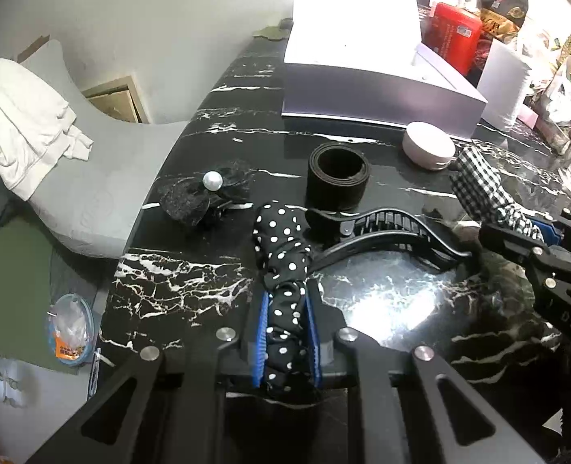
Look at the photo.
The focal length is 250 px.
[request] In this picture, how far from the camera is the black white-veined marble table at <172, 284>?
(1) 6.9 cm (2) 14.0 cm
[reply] 2
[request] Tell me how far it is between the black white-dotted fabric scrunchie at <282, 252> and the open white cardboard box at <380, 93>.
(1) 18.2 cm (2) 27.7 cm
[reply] 1
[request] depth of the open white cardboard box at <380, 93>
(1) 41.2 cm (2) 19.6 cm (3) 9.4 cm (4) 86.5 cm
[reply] 2
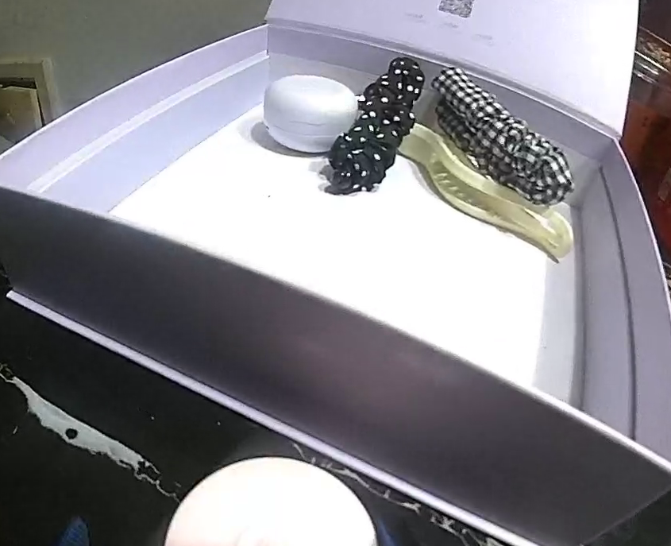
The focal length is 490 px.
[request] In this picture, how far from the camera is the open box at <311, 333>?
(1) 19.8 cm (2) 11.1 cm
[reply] 2
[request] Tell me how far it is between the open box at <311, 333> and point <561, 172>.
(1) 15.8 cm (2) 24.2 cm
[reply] 1
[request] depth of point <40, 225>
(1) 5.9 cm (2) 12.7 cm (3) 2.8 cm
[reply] 2
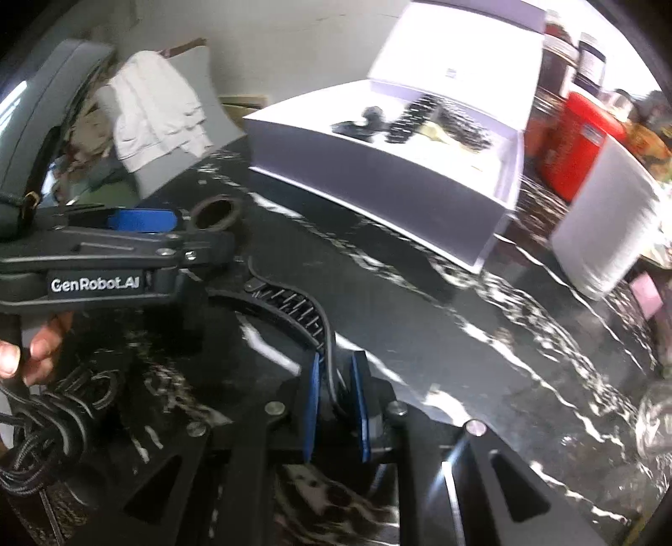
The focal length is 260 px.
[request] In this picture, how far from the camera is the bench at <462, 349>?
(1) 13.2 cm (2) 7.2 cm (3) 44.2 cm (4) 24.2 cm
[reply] 1
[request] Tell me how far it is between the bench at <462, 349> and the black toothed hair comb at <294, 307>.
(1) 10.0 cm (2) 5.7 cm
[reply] 1
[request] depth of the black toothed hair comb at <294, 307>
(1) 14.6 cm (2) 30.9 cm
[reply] 1
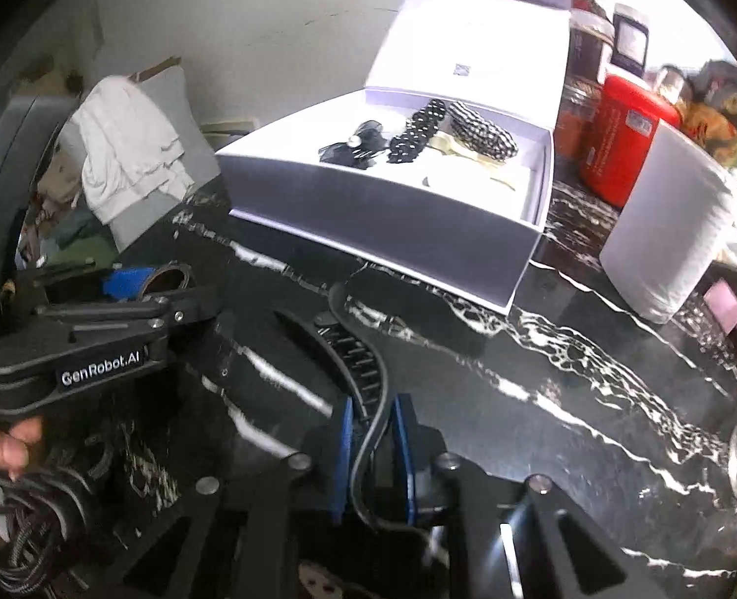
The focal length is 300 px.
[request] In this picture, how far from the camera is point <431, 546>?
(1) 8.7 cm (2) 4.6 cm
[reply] 1
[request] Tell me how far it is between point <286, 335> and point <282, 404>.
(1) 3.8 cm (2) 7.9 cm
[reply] 1
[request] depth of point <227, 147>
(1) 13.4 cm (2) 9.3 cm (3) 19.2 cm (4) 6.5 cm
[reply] 3
